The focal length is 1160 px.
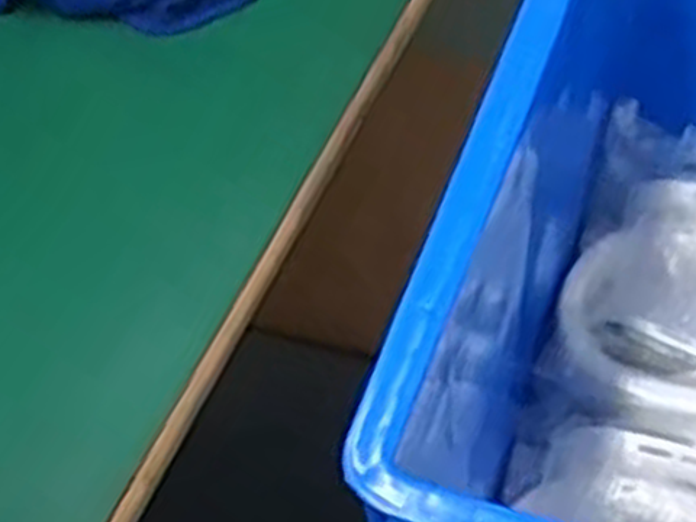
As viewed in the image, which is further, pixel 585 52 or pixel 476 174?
pixel 585 52

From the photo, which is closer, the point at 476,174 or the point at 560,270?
the point at 476,174

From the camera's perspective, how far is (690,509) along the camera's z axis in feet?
2.56

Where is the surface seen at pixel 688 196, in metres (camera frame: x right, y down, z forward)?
(0.270, -0.051, 0.917)

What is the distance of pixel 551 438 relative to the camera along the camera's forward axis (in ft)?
2.69

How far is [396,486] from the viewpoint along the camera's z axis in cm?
44.1

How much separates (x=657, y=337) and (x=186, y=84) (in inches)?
29.51

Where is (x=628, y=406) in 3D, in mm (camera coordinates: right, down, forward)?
(200, 104, 819)

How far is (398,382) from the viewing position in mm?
468

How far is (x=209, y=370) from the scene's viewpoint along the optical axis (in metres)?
0.46

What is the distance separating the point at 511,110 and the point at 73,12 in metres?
0.21

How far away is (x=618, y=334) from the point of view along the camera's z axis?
0.86 meters

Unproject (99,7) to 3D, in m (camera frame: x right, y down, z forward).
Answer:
(-0.119, -0.121, 0.568)

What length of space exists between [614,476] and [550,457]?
0.05 metres

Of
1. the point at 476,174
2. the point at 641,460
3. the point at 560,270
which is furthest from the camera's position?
the point at 560,270

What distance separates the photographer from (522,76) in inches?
21.77

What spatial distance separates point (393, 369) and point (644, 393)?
405 millimetres

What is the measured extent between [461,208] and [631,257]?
1.442 feet

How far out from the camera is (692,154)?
3.104ft

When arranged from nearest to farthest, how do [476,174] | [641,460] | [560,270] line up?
[476,174], [641,460], [560,270]

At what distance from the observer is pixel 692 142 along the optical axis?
93.8 cm

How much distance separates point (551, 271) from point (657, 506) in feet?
0.65
